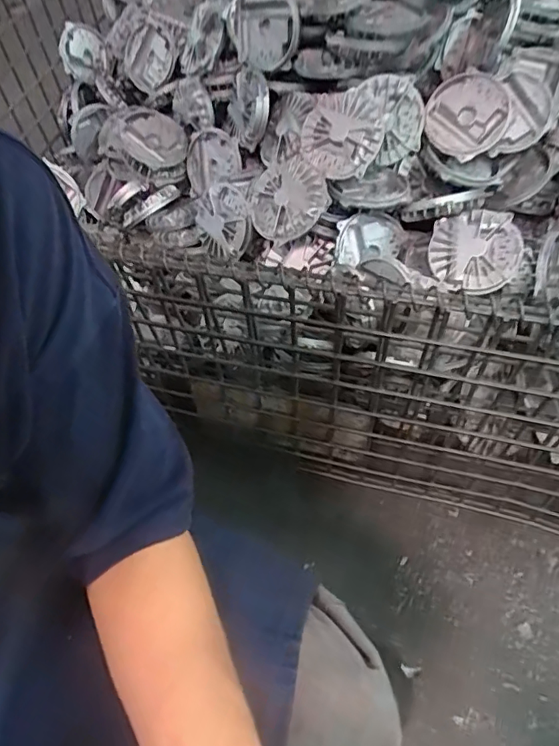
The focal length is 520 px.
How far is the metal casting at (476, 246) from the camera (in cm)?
64.9
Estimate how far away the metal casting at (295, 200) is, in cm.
72.2
